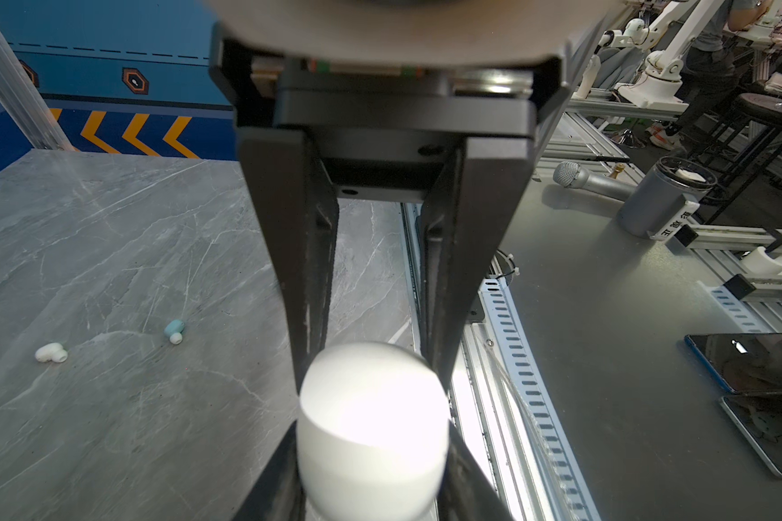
Input: A vertical partition drawn in the image halfway between the white earbud located at (51, 352) and the mint earbud located at (174, 330) splits the picture in two. Which part holds the white earbud located at (51, 352): left or right?
Output: Left
Input: If the white earbud located at (51, 352) is pushed straight away from the mint earbud located at (174, 330), which way does the white earbud located at (51, 352) slide in the image, left or right?
Output: Left
